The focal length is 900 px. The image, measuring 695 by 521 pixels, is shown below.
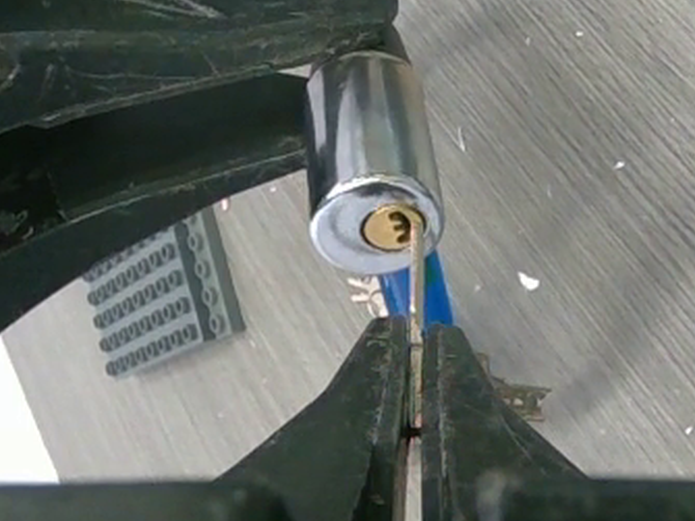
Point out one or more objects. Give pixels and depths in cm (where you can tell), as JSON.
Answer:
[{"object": "key", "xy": [415, 287]}, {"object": "lock cylinder", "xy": [376, 177], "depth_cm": 15.7}]

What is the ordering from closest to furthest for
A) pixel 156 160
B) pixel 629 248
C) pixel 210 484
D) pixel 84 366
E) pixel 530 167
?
1. pixel 210 484
2. pixel 156 160
3. pixel 629 248
4. pixel 530 167
5. pixel 84 366

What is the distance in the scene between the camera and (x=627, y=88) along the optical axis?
0.301 meters

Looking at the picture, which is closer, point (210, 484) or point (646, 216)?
point (210, 484)

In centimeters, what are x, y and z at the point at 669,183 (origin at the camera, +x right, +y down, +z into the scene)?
(10.9, -2.6, 29.4)

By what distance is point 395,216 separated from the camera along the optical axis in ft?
0.527

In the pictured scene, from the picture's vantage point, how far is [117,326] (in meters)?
0.592

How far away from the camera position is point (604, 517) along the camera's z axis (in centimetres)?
3.3

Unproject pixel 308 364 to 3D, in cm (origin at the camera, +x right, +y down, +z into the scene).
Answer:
(-1.9, 5.4, 47.2)

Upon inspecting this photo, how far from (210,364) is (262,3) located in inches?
15.37

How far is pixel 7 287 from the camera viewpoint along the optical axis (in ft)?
0.605

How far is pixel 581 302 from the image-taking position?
33.0 centimetres

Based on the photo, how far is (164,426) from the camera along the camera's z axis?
604 millimetres

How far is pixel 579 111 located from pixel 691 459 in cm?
12.9

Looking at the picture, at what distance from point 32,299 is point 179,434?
41.8 centimetres

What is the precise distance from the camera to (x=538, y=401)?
1.157 feet

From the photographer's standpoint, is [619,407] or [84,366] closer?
[619,407]

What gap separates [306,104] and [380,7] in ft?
0.082
